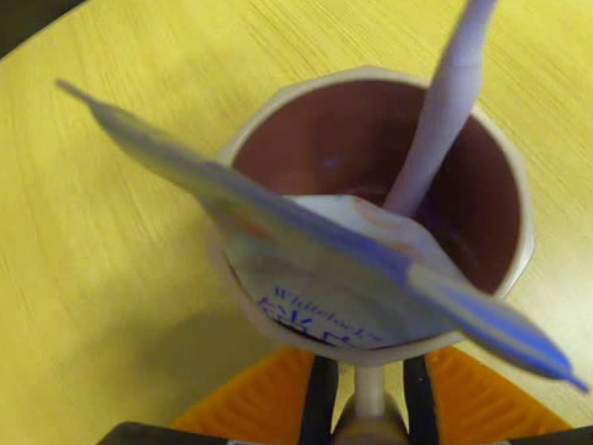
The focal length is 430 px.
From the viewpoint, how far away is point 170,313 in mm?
232

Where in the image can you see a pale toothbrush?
(475,35)

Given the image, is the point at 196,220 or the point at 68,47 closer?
the point at 196,220

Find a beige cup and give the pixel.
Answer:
(377, 119)

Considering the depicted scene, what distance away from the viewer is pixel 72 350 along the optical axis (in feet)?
0.771

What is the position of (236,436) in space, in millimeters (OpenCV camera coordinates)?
(-16, 58, 88)

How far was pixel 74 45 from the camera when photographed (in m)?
0.299

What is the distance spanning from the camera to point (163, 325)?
0.231m

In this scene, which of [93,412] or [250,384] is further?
[93,412]

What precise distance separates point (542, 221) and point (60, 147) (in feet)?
1.061

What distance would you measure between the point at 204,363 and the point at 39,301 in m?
0.127

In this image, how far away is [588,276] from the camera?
0.647 ft

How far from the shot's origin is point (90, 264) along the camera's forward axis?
9.72 inches

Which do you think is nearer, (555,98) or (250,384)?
(250,384)

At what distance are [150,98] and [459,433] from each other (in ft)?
0.912

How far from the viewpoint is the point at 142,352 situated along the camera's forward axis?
229 millimetres

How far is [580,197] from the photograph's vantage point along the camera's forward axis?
0.209m

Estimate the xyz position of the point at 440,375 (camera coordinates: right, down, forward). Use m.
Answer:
(0.039, 0.053, 0.113)

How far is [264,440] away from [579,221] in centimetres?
21.5
